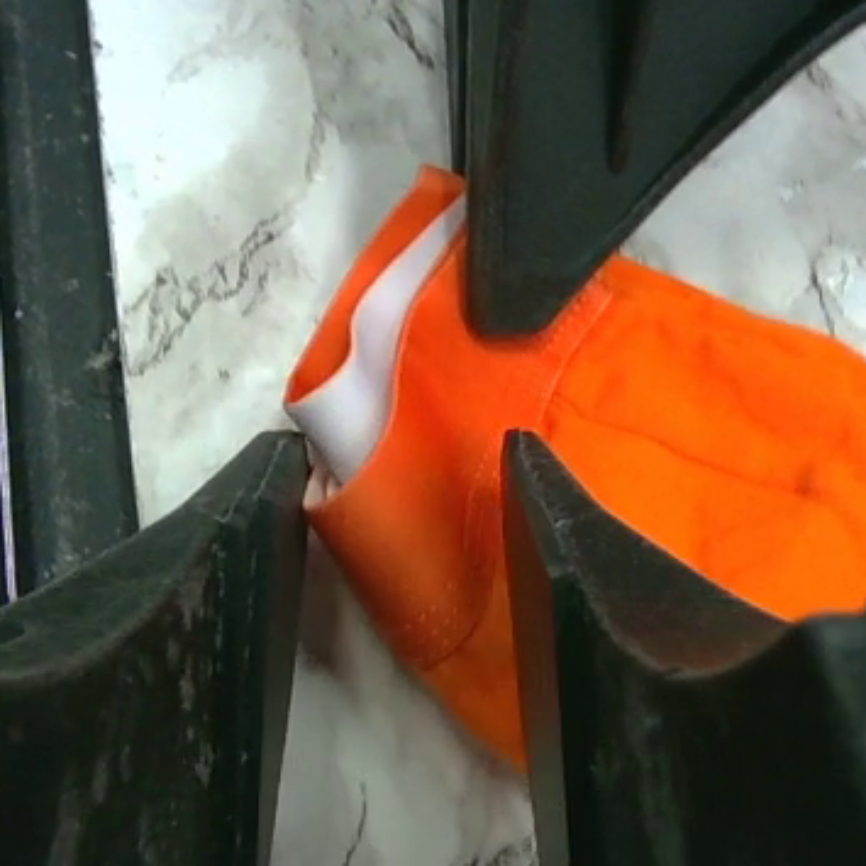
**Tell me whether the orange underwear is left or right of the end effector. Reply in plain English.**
Right, judging by the image.

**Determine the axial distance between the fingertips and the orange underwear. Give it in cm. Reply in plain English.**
It's 1.8cm.

